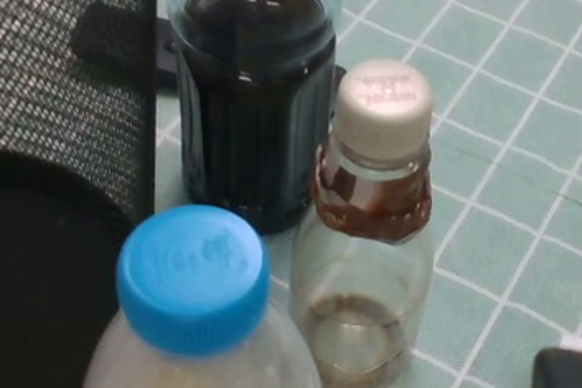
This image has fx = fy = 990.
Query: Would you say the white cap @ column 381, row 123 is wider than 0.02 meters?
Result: yes
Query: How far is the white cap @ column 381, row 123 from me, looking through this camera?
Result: 0.316 meters
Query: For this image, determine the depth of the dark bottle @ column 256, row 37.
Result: 0.390 meters
